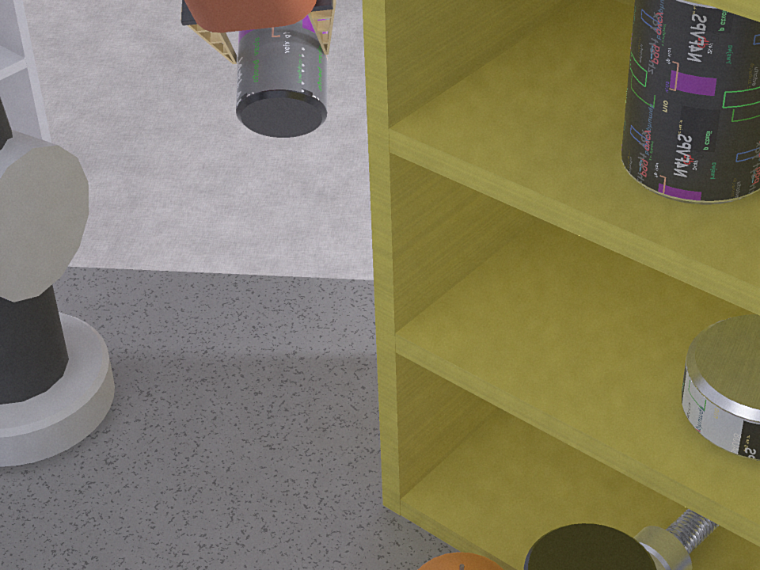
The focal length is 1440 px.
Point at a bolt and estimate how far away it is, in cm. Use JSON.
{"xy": [676, 541], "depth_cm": 83.6}
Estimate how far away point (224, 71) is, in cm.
260.0
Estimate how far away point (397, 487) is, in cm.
91.1
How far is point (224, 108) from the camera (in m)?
2.502
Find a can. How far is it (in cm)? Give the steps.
Pixel: (282, 80)
Edges: (237, 76), (327, 76)
Size in the image = 327 - 237 = 90 px
True size ≈ 7.3 cm
Depth = focal length × true size / size in the image = 1440 × 7.3 / 90 = 116.8 cm
